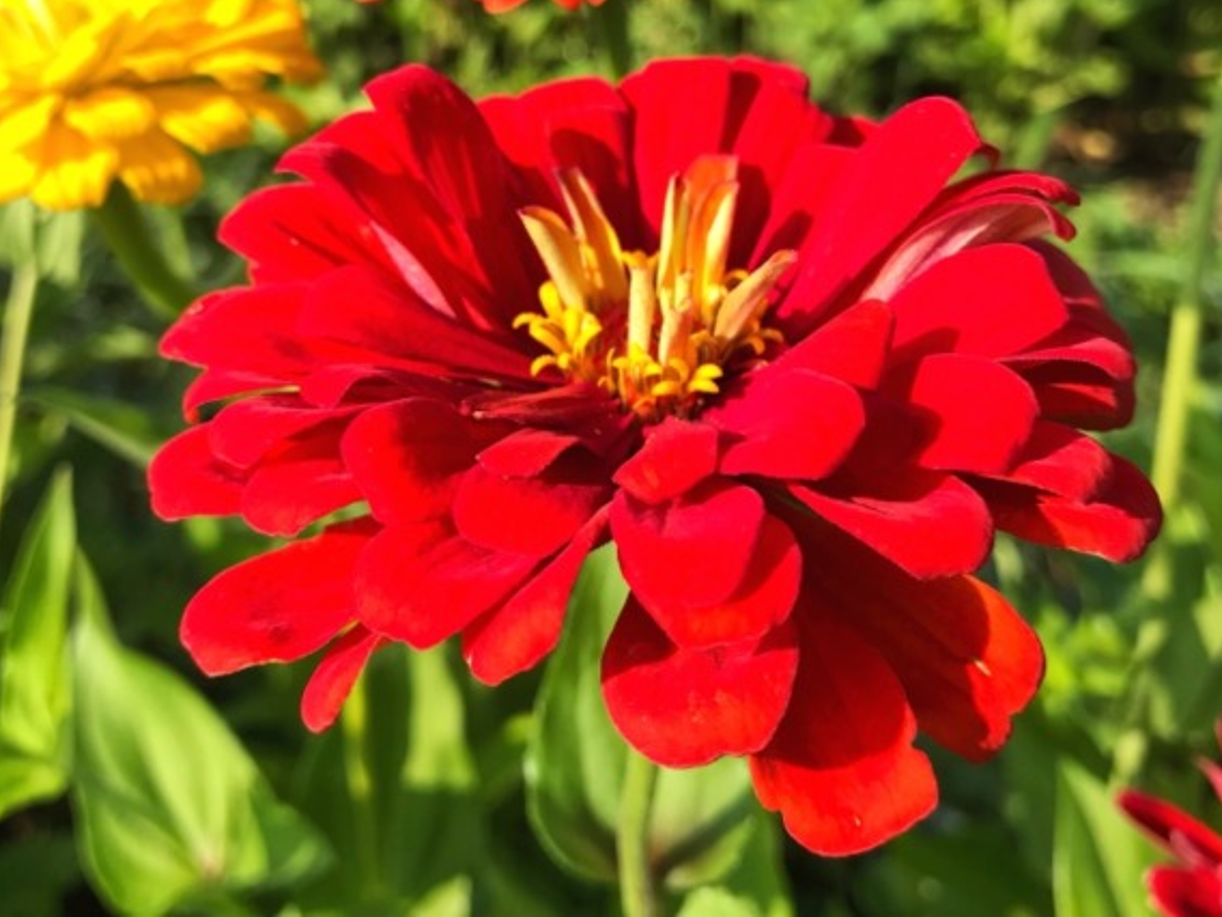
### Does the flower center disc at pixel [650, 295] measure less than 4.2cm from side to side?
yes

### Length of the large red zinnia bloom at pixel [659, 420] (longest side)?
8.7cm

